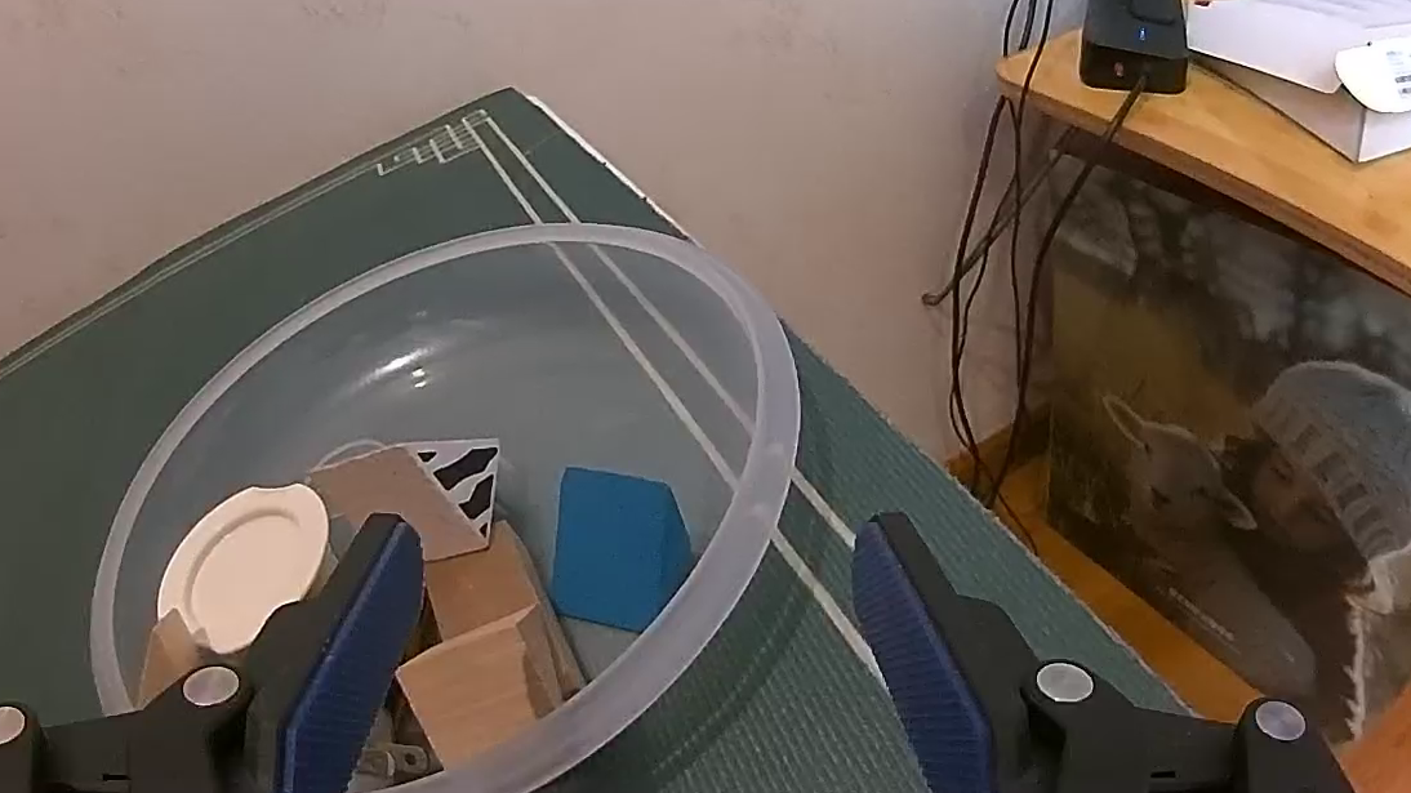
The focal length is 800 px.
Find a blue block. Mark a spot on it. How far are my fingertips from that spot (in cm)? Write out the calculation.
Where the fingertips would meet: at (651, 532), depth ≈ 12.9 cm
Blue block: at (621, 557), depth ≈ 18.2 cm
Forward = object depth - fingertip depth = 18.2 - 12.9 = 5.3 cm
Right of the fingertips ≈ -0.7 cm
Down from the fingertips ≈ 2.1 cm
Total distance = √(forward² + right² + down²) = √(5.3² + (-0.7)² + 2.1²) = 5.7 cm
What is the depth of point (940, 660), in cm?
7.7
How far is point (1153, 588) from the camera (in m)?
0.71
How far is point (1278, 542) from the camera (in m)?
0.52
